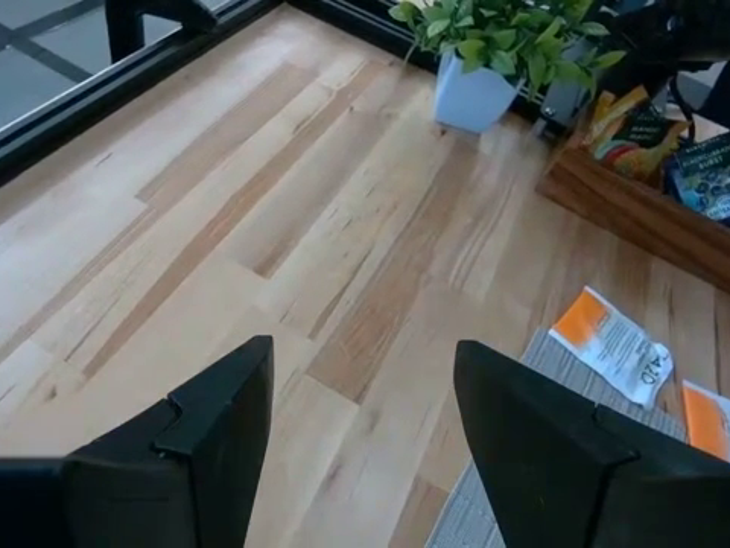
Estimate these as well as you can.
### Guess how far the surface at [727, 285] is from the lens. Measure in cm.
About 43.3 cm.

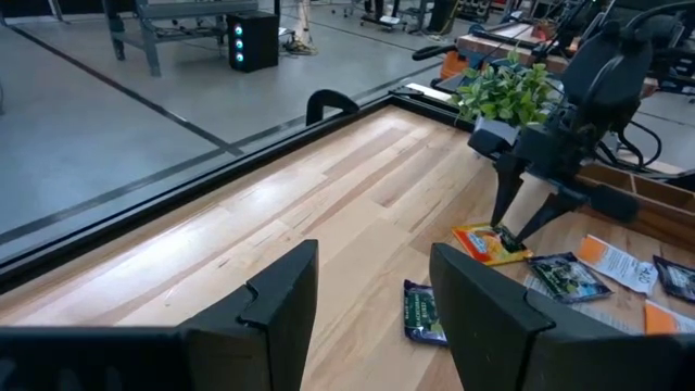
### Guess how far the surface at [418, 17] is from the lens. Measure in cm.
About 538.2 cm.

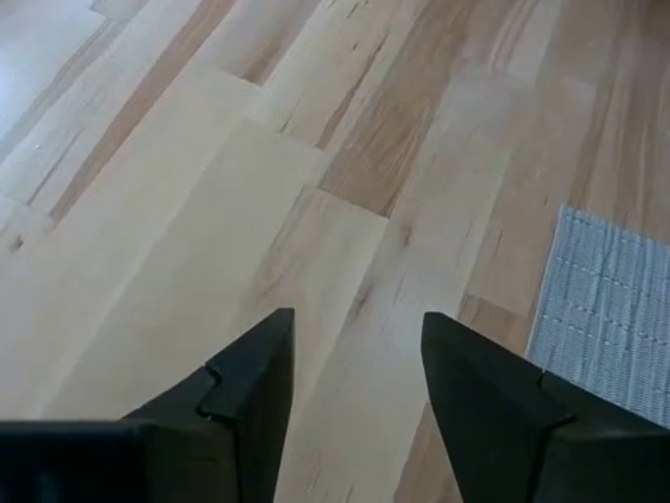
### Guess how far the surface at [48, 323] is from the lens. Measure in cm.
About 18.2 cm.

